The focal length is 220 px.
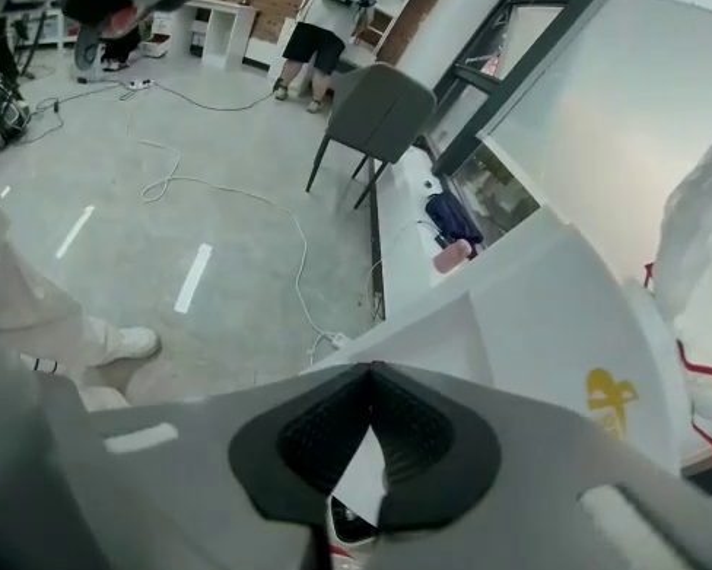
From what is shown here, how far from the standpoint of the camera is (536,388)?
113mm

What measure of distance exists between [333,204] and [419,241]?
26.58 inches

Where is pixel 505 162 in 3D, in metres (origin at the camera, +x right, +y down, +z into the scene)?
(0.754, -0.599, 0.860)

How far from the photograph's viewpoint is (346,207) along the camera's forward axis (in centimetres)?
133.7

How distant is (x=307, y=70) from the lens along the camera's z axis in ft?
5.355

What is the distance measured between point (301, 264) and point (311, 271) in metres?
0.058

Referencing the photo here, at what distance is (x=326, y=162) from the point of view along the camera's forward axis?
4.819ft

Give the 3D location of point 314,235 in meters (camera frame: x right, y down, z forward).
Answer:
(-0.219, -0.255, 1.119)

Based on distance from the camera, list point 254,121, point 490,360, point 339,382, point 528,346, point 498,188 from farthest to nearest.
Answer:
point 254,121
point 498,188
point 490,360
point 528,346
point 339,382

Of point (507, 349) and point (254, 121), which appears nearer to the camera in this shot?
point (507, 349)

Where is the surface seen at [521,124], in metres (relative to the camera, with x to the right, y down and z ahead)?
(0.845, -0.794, 0.766)

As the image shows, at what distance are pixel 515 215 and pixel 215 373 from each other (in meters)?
1.375

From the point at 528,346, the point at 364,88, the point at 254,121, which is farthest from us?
the point at 254,121

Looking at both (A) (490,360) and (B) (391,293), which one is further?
(B) (391,293)

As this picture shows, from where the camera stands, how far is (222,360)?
27.06 inches

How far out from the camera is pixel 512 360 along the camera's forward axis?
0.437 feet

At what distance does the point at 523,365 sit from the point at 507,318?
3.5 cm

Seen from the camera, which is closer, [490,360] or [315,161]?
[490,360]

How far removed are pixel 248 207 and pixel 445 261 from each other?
947 millimetres

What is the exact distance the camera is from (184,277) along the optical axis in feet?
2.401

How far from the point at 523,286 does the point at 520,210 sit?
3.290 feet

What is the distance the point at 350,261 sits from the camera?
1149mm

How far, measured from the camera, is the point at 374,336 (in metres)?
0.329
